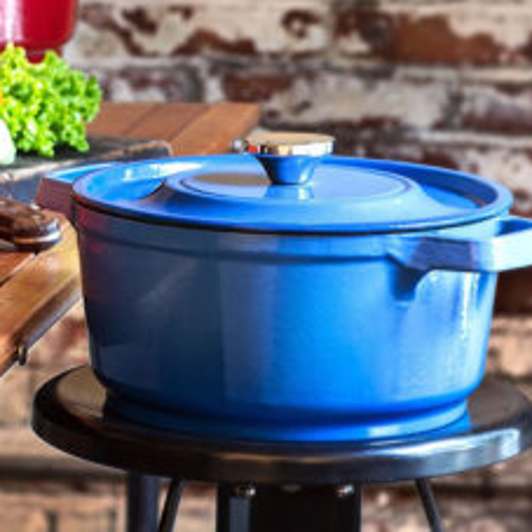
Question: What's the straight distance from the blue pot lid at [294, 191] over to the spot at pixel [324, 249] in m? Number only.
Answer: 0.07

Question: the camera and the blue pot lid at [294, 191] less than 0.8 m apart?
Answer: no

Question: Find the depth of the spot at pixel [324, 249]. Give it in m. Number only.
Answer: 1.72

Question: distance from the spot at pixel [526, 317] to the spot at pixel [366, 362] in m? Number only.
Answer: 1.43

Question: How far is the spot at pixel [526, 317] from me, looking through this camera in m? Number only.
Answer: 3.12

Question: Please report the distance between the lens and the spot at pixel [366, 362]. Give it in m. Number only.
Answer: 1.74

